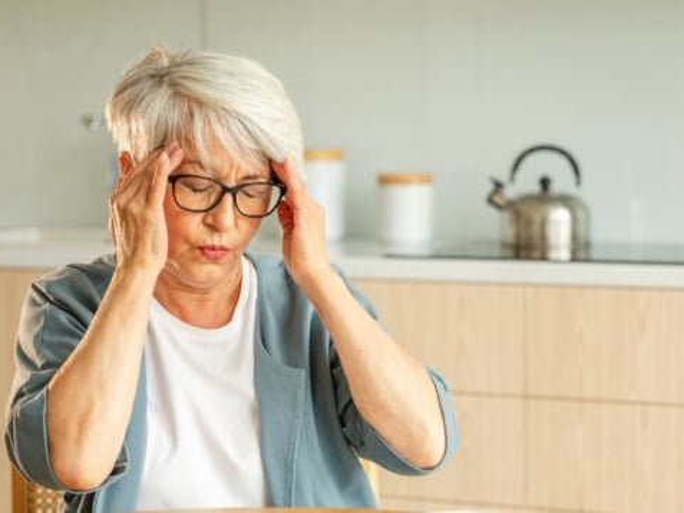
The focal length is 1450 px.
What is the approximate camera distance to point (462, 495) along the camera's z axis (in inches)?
117

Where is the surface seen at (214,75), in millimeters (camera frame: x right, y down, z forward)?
(-153, -218, 1736)

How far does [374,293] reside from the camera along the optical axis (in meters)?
3.04

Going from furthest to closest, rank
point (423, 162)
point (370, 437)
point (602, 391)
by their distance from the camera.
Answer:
point (423, 162) → point (602, 391) → point (370, 437)

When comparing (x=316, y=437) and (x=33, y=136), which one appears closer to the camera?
(x=316, y=437)

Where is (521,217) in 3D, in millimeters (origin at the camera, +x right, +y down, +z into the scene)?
(390, -86, 3143)

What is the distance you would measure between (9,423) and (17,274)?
5.55ft

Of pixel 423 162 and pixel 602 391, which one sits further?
pixel 423 162

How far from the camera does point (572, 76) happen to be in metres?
3.35

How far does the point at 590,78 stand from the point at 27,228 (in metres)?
1.58

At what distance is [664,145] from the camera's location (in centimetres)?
328

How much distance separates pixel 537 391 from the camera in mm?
2901

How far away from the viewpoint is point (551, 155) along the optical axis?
3379 millimetres

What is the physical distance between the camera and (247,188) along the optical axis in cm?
175

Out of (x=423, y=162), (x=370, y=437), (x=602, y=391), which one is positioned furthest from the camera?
(x=423, y=162)

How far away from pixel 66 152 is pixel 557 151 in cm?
141

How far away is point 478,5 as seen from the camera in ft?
11.2

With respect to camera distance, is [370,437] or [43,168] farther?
[43,168]

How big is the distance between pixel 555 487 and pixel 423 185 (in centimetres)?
81

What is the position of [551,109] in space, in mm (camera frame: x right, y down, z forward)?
(489, -343, 3375)

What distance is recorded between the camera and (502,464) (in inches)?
116

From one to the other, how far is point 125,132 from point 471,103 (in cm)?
176

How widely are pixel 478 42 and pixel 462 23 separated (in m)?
0.06
